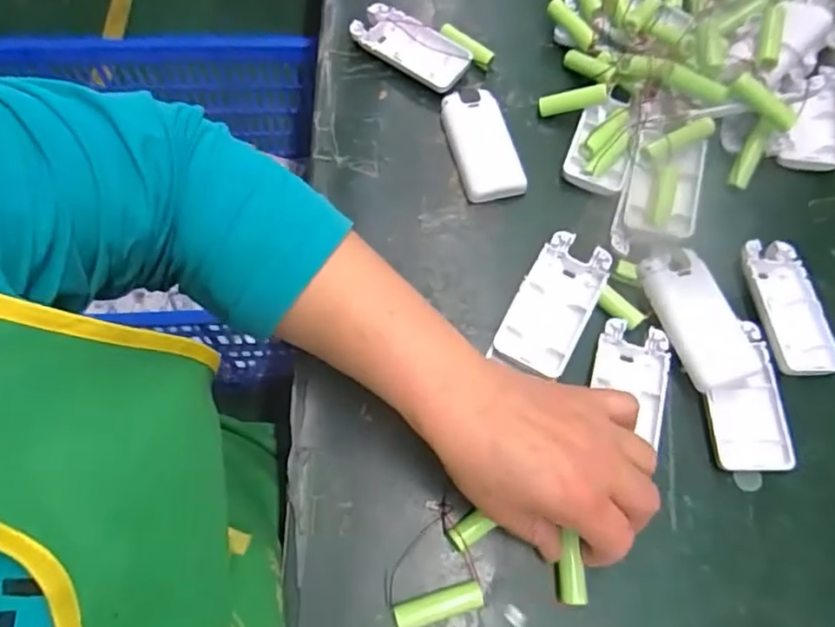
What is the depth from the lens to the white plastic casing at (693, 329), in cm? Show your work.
Edges: (664, 253), (732, 384)
Physical size across the view ~ 9.3 cm
Size in pixels = sqrt((732 - 664)**2 + (384 - 253)**2) = 148 px
Focal length ~ 600 px
Distance = focal length * physical size / size in pixels = 600 * 9.3 / 148 = 37.7 cm
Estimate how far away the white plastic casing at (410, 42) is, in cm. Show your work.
Edges: (353, 20), (458, 81)
Physical size across the view ~ 9.5 cm
Size in pixels = sqrt((458 - 353)**2 + (81 - 20)**2) = 121 px
Distance = focal length * physical size / size in pixels = 600 * 9.5 / 121 = 47.1 cm
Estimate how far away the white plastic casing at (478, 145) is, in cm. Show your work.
Edges: (463, 89), (500, 199)
Physical size across the view ~ 8.5 cm
Size in pixels = sqrt((500 - 463)**2 + (199 - 89)**2) = 116 px
Distance = focal length * physical size / size in pixels = 600 * 8.5 / 116 = 44.0 cm
